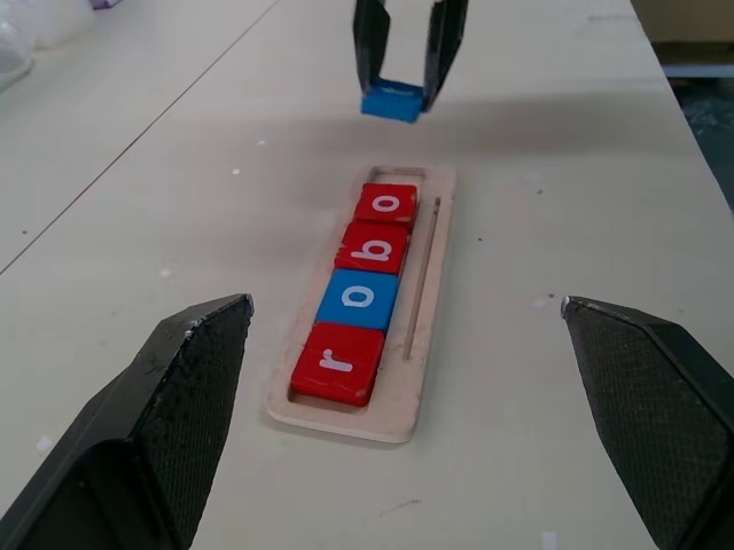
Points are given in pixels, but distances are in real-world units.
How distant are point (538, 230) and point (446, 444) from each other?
4.76 inches

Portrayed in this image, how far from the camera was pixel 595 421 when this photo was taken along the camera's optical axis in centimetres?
9.1

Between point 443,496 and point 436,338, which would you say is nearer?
point 443,496

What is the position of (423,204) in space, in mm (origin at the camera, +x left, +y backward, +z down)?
(-31, -243, -39)

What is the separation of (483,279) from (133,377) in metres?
0.167

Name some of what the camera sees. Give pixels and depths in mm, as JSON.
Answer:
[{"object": "wooden tray", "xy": [421, 299], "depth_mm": 197}]

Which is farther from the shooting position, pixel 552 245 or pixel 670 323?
pixel 552 245

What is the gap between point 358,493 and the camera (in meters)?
0.147

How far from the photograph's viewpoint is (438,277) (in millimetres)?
206

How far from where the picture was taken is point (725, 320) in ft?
0.587

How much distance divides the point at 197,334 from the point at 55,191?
27.7 cm

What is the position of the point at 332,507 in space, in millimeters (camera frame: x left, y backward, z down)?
(11, -144, 73)

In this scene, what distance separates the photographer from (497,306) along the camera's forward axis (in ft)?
0.640

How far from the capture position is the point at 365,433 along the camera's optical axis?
15.9 centimetres

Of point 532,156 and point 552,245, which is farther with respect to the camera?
point 532,156

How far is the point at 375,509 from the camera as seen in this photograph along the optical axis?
143 millimetres

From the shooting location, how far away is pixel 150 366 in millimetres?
67

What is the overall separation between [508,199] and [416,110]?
68mm
